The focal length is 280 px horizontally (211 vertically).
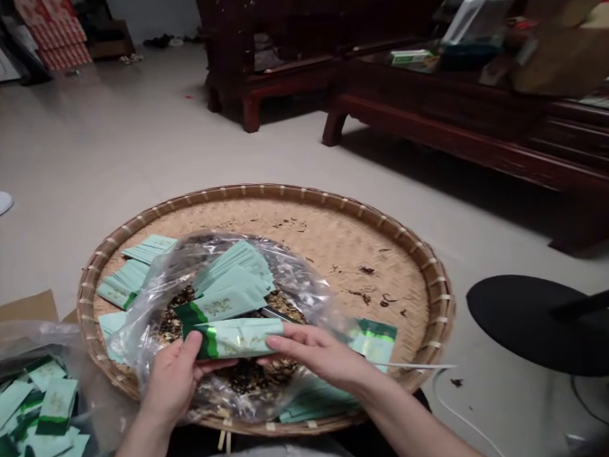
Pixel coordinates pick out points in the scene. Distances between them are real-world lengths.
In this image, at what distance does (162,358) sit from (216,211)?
55.5 centimetres

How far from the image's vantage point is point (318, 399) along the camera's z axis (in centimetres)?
36.7

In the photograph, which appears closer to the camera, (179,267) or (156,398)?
(156,398)

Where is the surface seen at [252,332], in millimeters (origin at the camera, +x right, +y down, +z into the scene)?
(-56, 154, 301)

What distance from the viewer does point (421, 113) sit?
1.483 meters

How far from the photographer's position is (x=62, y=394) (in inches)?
14.83

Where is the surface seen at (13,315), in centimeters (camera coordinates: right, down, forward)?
(-68.2, 27.1, 48.2)

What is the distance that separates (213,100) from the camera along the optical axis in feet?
7.303

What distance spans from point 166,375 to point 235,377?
12.4 centimetres

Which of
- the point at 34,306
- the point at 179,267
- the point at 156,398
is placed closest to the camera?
the point at 156,398

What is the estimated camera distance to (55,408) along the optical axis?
36.4 centimetres

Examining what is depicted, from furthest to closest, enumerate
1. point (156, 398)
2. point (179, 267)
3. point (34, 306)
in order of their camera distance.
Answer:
point (34, 306), point (179, 267), point (156, 398)

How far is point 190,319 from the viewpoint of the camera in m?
0.390

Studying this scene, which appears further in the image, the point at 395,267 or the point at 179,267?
the point at 395,267

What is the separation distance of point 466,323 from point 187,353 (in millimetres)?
1036

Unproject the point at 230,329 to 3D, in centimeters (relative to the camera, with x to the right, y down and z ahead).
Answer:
(-8.1, 15.2, 29.9)

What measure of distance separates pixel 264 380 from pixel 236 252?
0.245 meters

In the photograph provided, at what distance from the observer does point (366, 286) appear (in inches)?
23.88

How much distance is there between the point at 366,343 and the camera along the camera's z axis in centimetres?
49.7

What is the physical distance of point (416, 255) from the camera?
2.104 feet

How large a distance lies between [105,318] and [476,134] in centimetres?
154.5

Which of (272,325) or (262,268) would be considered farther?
(262,268)

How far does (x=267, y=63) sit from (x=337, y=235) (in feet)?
5.635
